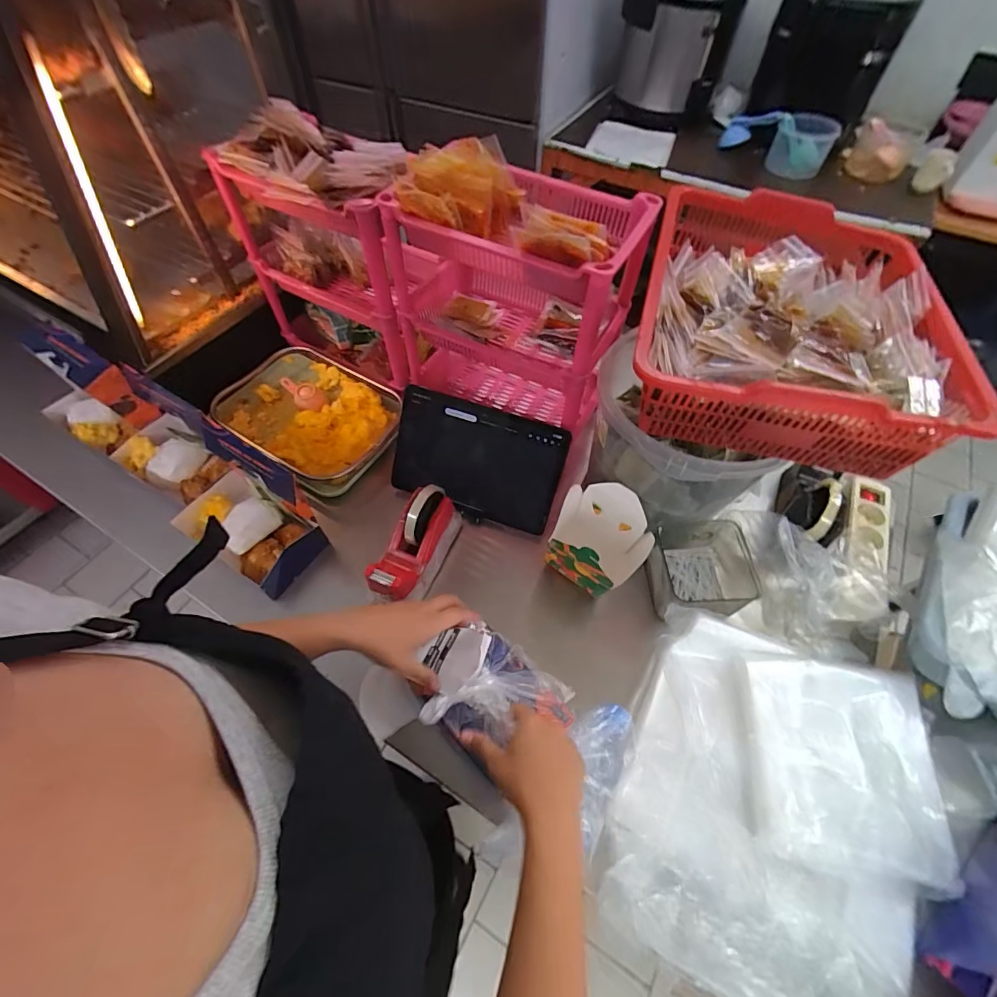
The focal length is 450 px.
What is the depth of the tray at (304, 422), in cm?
78.6
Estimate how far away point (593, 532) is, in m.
0.565
